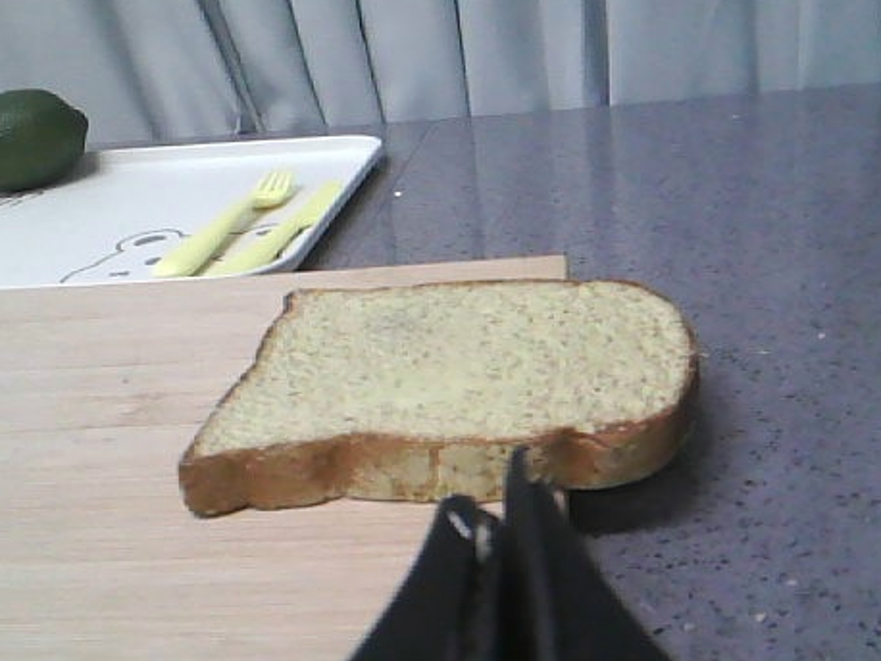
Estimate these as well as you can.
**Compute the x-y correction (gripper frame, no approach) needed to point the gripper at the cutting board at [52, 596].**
The gripper should go 10.9 cm to the left and 7.9 cm down.

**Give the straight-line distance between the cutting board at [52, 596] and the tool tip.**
It measures 16.5 cm.

